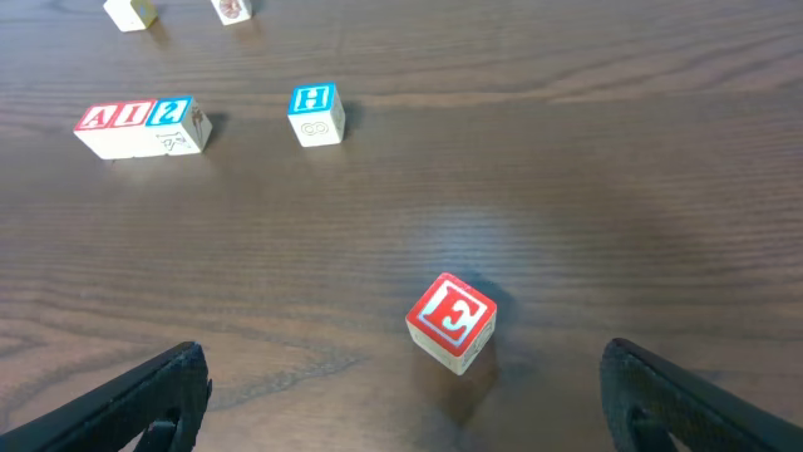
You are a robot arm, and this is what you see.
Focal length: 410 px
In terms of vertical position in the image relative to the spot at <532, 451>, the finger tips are further up.
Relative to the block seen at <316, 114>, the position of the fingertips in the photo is lower.
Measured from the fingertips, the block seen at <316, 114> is 21cm away.
